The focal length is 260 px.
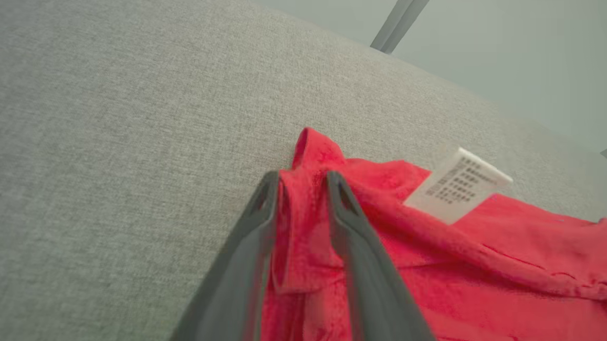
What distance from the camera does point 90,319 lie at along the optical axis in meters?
0.083

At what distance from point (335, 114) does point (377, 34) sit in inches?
20.43

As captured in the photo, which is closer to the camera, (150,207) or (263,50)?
(150,207)

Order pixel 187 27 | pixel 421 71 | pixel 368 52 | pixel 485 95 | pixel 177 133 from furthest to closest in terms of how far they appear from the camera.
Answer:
pixel 485 95 > pixel 421 71 > pixel 368 52 > pixel 187 27 > pixel 177 133

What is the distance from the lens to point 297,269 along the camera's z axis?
10.5 centimetres

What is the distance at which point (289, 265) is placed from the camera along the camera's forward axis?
10.3 cm

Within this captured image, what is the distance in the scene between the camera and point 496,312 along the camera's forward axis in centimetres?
13.7

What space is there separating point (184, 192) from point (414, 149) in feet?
0.545

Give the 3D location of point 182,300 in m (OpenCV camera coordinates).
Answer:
(-0.046, 0.050, 0.096)

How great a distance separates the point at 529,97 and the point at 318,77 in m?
0.846

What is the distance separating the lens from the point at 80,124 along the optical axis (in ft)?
0.382

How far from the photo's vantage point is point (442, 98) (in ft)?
0.943

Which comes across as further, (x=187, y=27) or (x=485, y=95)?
(x=485, y=95)

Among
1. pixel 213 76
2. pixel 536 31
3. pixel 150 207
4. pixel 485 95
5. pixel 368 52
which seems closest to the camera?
pixel 150 207

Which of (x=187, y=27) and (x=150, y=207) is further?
(x=187, y=27)

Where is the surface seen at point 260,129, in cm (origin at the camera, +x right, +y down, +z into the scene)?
(-2.6, -2.5, 15.4)

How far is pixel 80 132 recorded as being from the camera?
115 mm

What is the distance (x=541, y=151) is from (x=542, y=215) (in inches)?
6.41

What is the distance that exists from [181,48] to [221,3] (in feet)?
0.307

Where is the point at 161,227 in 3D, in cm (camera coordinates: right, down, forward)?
(-6.0, 2.4, 10.6)

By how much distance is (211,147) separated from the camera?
135mm

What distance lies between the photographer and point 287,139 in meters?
0.157

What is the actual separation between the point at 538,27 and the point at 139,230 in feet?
2.813
